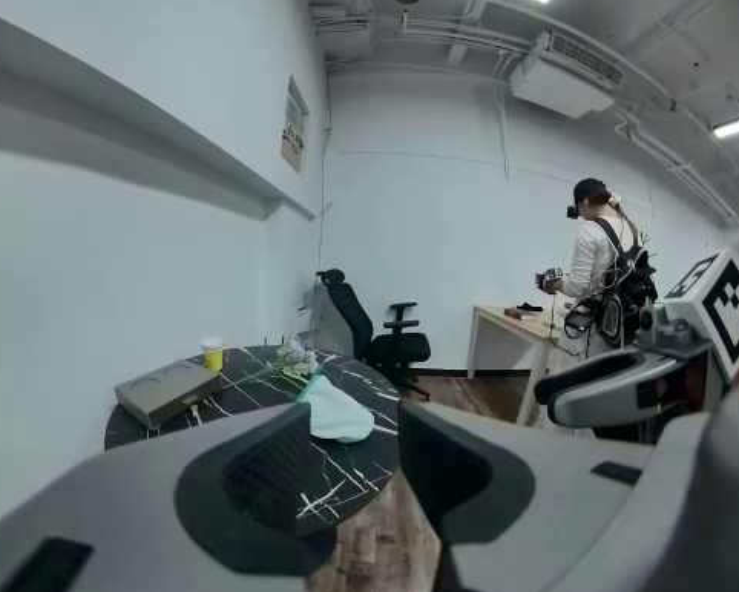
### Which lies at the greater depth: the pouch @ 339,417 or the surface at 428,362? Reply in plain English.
The surface at 428,362, it's more distant.

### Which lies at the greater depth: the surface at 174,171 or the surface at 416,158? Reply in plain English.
The surface at 416,158, it's more distant.

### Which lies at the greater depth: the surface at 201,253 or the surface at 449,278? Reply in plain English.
The surface at 449,278, it's more distant.

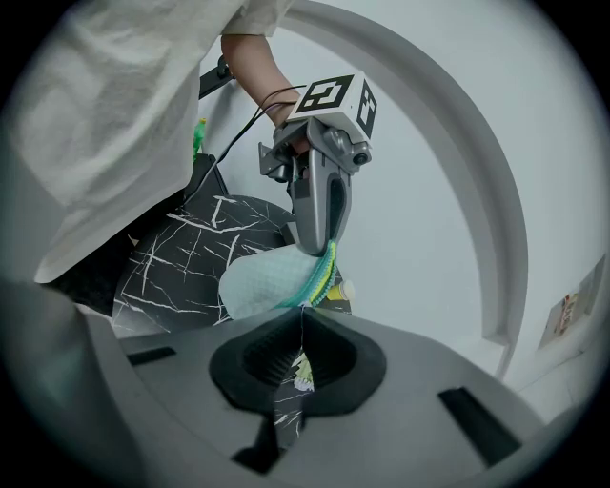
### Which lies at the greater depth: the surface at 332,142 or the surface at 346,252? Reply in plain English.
The surface at 346,252, it's more distant.

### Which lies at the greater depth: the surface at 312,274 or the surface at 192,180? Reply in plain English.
The surface at 192,180, it's more distant.

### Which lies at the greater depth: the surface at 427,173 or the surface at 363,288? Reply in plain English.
The surface at 363,288, it's more distant.

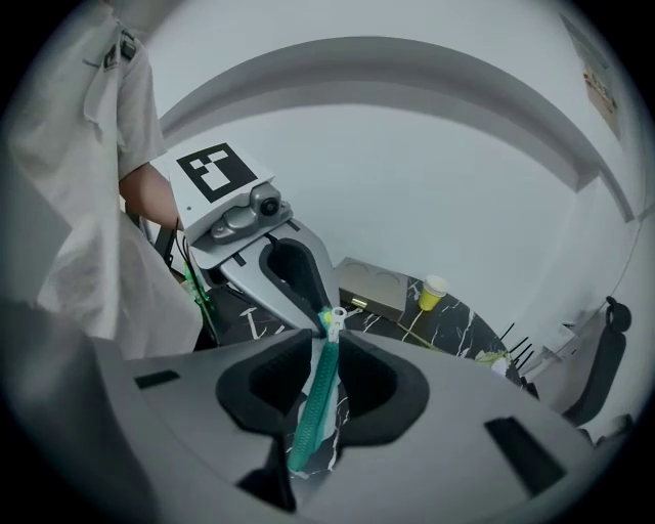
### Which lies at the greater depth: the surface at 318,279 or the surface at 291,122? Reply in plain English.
The surface at 291,122, it's more distant.

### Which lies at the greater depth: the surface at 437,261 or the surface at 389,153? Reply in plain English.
The surface at 437,261, it's more distant.

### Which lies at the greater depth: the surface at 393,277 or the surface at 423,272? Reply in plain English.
The surface at 423,272, it's more distant.

